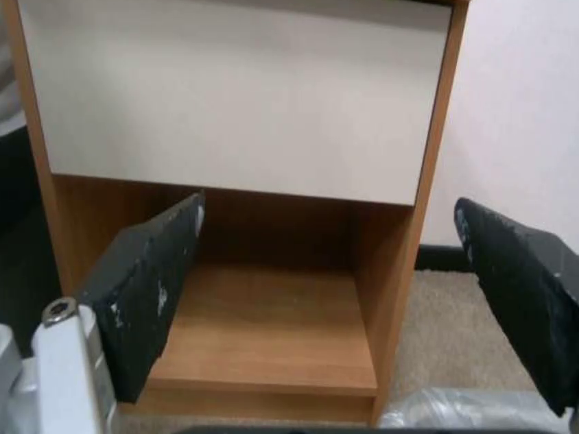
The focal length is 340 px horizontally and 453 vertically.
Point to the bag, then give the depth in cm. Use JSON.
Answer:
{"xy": [469, 408], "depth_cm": 52.2}

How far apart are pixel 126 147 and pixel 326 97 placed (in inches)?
7.39

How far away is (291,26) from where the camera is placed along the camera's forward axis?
0.268 meters

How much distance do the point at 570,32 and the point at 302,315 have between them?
585 mm

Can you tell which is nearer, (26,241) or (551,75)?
(26,241)

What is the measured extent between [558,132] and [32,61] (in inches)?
31.46

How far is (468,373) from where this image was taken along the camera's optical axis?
57.7cm

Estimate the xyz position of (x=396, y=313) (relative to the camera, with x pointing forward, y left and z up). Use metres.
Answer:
(0.395, -0.126, -0.086)

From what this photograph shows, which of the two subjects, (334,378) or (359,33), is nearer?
(359,33)

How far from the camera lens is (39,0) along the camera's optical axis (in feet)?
0.896

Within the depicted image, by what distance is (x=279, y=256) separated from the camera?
635mm

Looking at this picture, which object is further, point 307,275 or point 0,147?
point 307,275

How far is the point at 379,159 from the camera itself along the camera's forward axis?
31.0 cm

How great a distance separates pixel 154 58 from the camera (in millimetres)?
285

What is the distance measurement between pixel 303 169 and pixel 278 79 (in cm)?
6.7

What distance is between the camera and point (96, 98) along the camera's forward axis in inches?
11.89

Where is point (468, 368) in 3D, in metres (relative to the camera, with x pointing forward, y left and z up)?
(0.586, -0.318, -0.202)

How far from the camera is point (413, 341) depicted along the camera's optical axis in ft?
2.051
